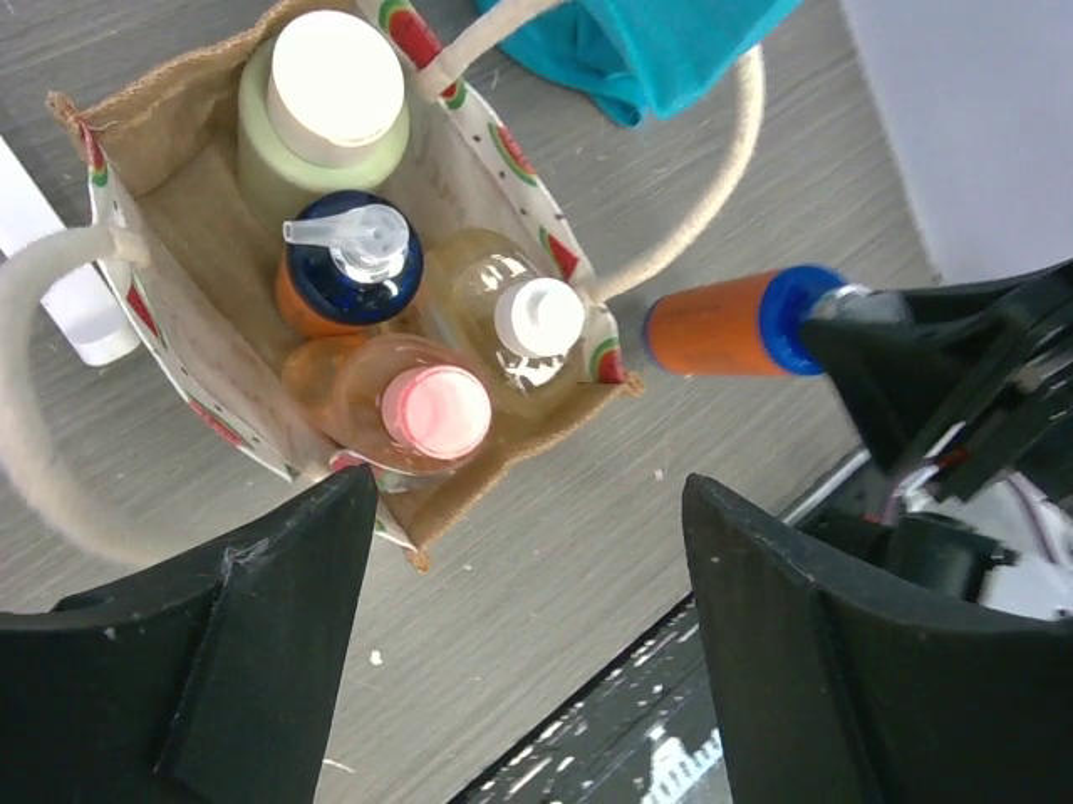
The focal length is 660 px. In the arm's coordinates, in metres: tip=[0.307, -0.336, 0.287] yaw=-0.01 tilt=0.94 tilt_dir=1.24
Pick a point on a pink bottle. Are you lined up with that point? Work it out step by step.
Pink bottle: pixel (396, 397)
Where the gripper would land, going straight down: (440, 453)
Error right in the picture ≈ -0.012 m
Error up in the picture ≈ 0.018 m
Picture right, in the arm's axes = (cos(yaw), sin(yaw)) = (cos(-0.01), sin(-0.01)) = (1.000, -0.010)
Picture up, in the arm's axes = (-sin(yaw), cos(yaw)) = (0.010, 1.000)
Move = error right × picture right + error up × picture up = -0.012 × (1.000, -0.010) + 0.018 × (0.010, 1.000) = (-0.012, 0.018) m
Target = tip + move = (0.307, -0.336) + (-0.012, 0.018) = (0.295, -0.318) m
Distance to move = √((-0.012)² + 0.018²) = 0.022 m
Lined up (within 0.02 m)? 0.022 ≥ 0.02, so no
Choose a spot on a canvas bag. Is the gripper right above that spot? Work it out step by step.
Canvas bag: pixel (185, 258)
Where the gripper would land, going straight down: (440, 453)
Error right in the picture ≈ -0.090 m
Error up in the picture ≈ 0.092 m
Picture right, in the arm's axes = (cos(yaw), sin(yaw)) = (cos(-0.01), sin(-0.01)) = (1.000, -0.010)
Picture up, in the arm's axes = (-sin(yaw), cos(yaw)) = (0.010, 1.000)
Move = error right × picture right + error up × picture up = -0.090 × (1.000, -0.010) + 0.092 × (0.010, 1.000) = (-0.089, 0.093) m
Target = tip + move = (0.307, -0.336) + (-0.089, 0.093) = (0.218, -0.243) m
Distance to move = √((-0.089)² + 0.093²) = 0.129 m
Lined up (within 0.02 m)? 0.129 ≥ 0.02, so no
